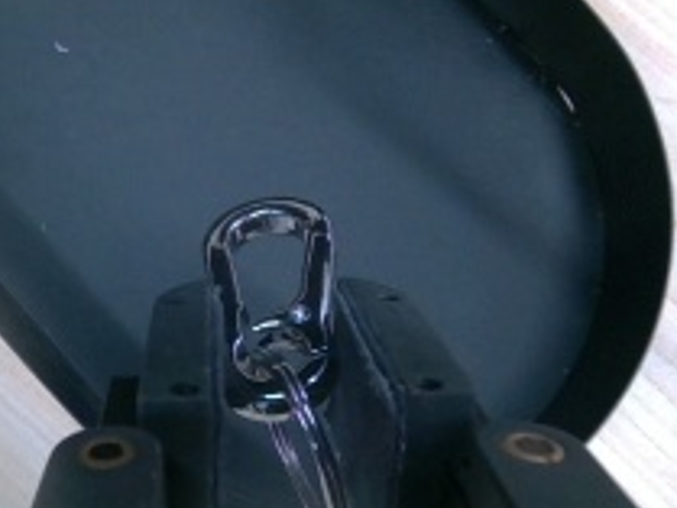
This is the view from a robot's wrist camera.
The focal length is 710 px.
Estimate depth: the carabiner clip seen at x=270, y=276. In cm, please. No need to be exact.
19 centimeters

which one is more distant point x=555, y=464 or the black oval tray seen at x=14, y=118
The black oval tray seen at x=14, y=118

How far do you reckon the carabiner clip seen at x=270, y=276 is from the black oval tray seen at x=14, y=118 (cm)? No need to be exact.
8 centimeters

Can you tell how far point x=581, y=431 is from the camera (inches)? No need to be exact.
7 inches

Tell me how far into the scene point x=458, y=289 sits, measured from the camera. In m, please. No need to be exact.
0.20 meters

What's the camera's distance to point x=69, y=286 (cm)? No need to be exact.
18 centimeters

